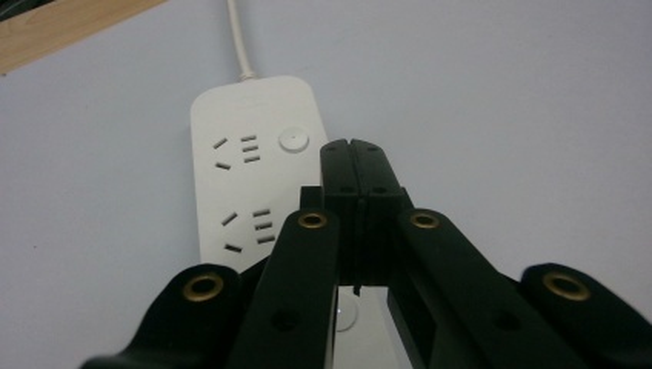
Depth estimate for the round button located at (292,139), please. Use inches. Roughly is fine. 7 in.
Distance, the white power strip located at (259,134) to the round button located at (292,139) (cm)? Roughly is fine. 2 cm.
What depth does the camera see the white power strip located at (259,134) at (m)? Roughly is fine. 0.17 m.
